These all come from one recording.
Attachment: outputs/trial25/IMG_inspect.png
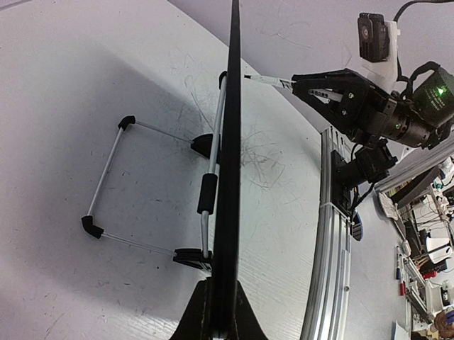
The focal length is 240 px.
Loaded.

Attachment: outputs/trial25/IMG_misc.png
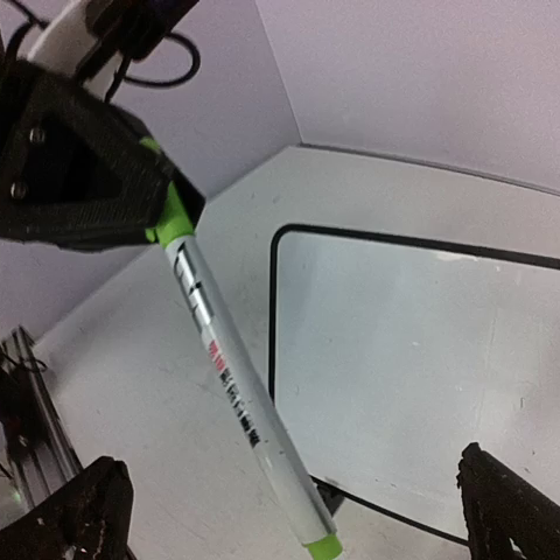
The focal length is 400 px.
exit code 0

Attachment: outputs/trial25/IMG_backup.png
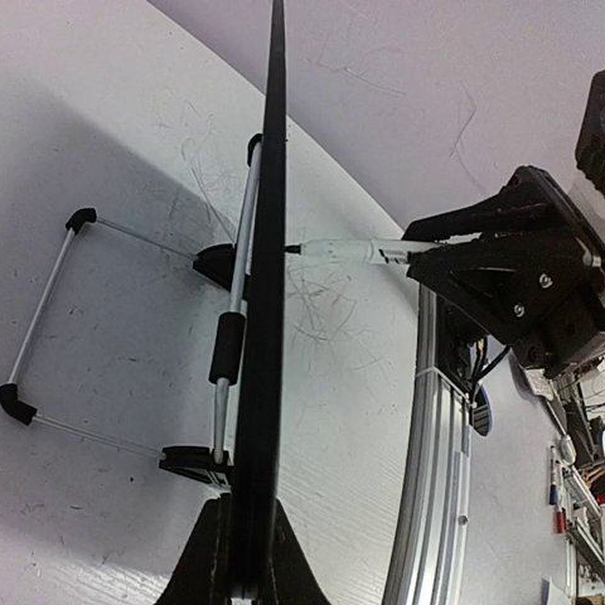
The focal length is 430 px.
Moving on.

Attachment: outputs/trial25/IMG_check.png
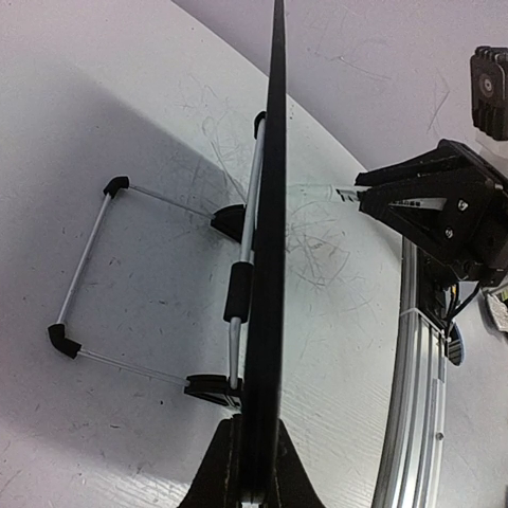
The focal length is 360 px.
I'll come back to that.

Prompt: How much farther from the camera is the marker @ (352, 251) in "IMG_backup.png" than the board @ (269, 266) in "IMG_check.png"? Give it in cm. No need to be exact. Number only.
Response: 10

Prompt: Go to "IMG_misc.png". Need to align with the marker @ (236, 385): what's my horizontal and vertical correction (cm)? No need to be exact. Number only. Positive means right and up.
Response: -2, 2

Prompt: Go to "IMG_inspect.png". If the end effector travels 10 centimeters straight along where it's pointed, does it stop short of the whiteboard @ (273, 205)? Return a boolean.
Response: true

